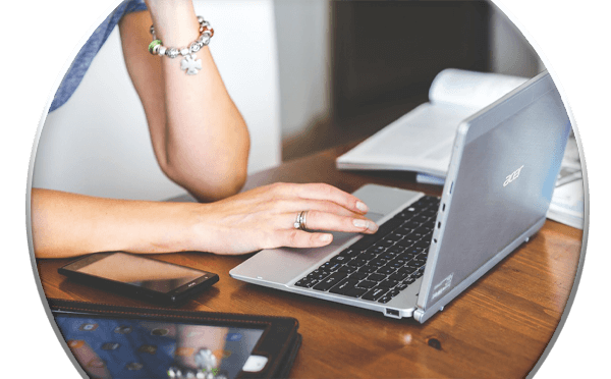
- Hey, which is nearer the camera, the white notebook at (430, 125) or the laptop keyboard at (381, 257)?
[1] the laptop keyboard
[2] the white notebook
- [1] the laptop keyboard
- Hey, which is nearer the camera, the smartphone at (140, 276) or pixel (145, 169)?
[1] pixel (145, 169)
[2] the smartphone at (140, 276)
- [2] the smartphone at (140, 276)
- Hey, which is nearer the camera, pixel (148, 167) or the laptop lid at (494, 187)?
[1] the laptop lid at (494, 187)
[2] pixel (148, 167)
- [1] the laptop lid at (494, 187)
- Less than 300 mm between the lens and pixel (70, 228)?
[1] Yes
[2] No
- [2] No
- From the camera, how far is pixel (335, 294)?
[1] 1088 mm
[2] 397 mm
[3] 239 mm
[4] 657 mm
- [4] 657 mm
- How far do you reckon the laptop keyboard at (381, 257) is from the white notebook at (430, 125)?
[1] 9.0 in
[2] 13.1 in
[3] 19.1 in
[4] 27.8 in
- [2] 13.1 in
